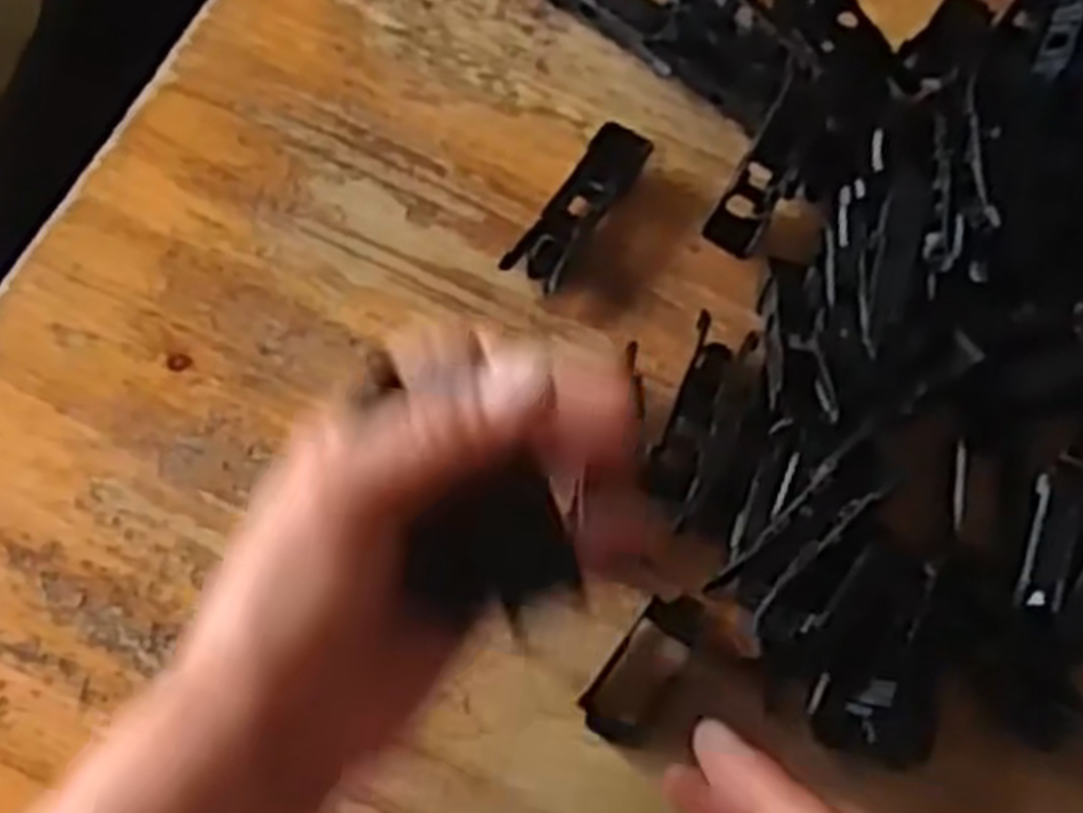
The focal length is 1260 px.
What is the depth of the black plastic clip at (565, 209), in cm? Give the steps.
Edge pixels: (635, 131), (526, 279)
True size ≈ 6.2 cm
Size in the image = √((635 - 526)² + (279 - 131)²) = 184 px
Depth = focal length × true size / size in the image = 1260 × 6.2 / 184 = 42.5 cm
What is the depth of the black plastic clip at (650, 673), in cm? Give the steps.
Edge pixels: (696, 601), (598, 739)
True size ≈ 5.1 cm
Size in the image = √((696 - 598)² + (739 - 601)²) = 169 px
Depth = focal length × true size / size in the image = 1260 × 5.1 / 169 = 38.0 cm
